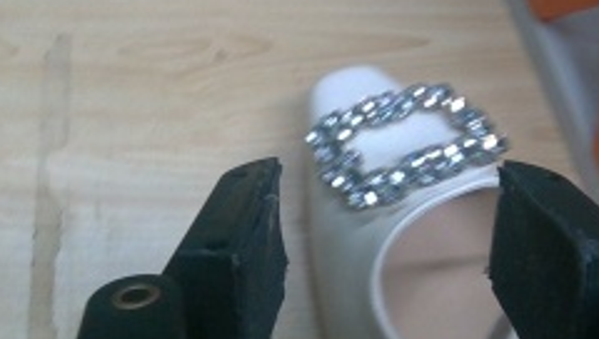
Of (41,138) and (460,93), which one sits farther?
(460,93)

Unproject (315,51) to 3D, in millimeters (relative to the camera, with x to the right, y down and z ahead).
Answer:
(8, -52, 239)

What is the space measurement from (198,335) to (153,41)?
183 mm

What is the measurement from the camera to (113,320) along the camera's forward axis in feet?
0.212

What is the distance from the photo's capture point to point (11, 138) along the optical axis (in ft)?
0.671

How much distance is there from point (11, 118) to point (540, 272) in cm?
19.5

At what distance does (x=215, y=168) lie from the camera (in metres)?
0.206

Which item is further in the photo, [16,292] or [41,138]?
[41,138]

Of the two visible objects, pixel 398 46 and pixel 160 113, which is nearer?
pixel 160 113

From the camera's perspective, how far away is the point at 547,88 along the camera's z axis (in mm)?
237

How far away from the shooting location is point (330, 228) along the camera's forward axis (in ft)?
0.572

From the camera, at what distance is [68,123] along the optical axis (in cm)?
21.0

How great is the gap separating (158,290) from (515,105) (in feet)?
0.672

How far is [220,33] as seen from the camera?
0.784ft

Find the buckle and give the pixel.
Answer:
(405, 143)

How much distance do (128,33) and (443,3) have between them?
0.146 meters

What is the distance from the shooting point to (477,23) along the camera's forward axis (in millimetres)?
257

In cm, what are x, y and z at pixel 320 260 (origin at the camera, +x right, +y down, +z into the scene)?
(0.7, 3.0, 17.9)
